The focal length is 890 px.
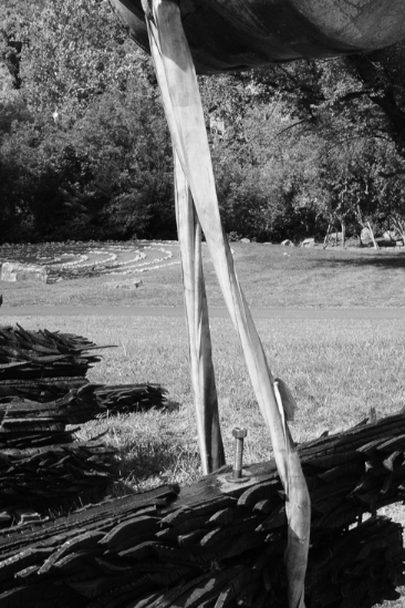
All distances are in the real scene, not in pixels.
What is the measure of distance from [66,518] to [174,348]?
6713mm

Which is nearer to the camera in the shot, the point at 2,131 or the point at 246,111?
the point at 246,111

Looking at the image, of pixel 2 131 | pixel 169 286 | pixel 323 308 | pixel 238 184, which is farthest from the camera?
pixel 2 131

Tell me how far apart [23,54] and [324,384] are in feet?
158

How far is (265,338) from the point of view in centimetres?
999

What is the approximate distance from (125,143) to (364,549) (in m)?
32.2

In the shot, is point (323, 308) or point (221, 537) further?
point (323, 308)

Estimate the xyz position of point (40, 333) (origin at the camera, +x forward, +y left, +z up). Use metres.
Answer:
(5.28, 0.95, -0.17)

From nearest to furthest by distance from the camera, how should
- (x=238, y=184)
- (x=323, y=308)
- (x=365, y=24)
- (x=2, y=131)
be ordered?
(x=365, y=24)
(x=323, y=308)
(x=238, y=184)
(x=2, y=131)

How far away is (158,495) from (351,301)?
16.4 m

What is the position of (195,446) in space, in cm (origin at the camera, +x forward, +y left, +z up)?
(521, 4, -83)

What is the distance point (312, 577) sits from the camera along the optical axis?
239 cm

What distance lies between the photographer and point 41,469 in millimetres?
4010

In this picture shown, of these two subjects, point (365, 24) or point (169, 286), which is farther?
point (169, 286)

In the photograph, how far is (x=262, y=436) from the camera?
517 cm

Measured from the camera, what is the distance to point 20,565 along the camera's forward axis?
198 centimetres

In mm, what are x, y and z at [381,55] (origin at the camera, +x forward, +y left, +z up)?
(19355, -3908, 5424)

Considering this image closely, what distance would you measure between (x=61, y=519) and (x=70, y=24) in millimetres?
38992

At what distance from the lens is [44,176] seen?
33191mm

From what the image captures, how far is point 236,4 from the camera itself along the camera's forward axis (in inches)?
74.8

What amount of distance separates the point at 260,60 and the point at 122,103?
33709 mm

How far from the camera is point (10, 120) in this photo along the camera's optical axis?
38.3m

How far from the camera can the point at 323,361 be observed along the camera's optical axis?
297 inches
